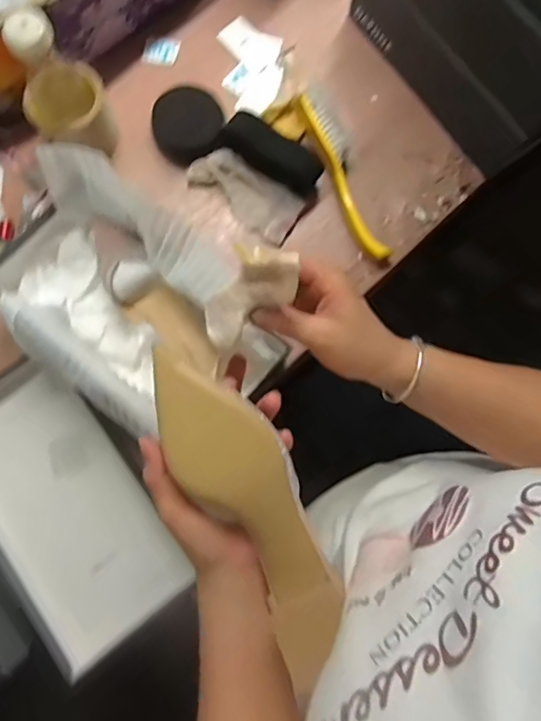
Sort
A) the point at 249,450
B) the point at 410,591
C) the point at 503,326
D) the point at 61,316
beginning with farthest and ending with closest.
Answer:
the point at 503,326
the point at 61,316
the point at 249,450
the point at 410,591

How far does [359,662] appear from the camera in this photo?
29.0cm

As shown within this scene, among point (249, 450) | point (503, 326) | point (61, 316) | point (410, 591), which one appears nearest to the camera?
point (410, 591)

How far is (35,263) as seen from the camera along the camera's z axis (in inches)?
20.88

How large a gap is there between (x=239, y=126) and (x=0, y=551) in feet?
1.744

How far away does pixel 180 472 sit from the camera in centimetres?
34.5

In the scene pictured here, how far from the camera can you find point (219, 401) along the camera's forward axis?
0.352 meters

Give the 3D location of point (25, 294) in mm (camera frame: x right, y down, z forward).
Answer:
(-272, -74, 531)

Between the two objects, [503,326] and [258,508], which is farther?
[503,326]

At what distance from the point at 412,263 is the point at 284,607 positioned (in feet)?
3.771

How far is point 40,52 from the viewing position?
0.430m

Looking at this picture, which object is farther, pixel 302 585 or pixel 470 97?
pixel 470 97

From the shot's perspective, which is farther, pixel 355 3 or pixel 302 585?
pixel 355 3

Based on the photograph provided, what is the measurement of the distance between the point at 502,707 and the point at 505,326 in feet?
4.124

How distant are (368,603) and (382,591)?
0.011 metres

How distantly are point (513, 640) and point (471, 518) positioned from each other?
78mm

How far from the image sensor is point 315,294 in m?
0.369

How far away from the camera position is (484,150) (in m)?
0.600

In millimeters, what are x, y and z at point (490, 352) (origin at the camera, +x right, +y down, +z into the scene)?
(611, -29, 1422)

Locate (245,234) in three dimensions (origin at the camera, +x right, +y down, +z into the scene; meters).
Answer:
(-0.031, -0.157, 0.596)

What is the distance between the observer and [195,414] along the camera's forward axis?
13.80 inches

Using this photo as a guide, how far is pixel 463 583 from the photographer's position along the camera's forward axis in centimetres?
28.5

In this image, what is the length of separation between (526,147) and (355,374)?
0.377 m
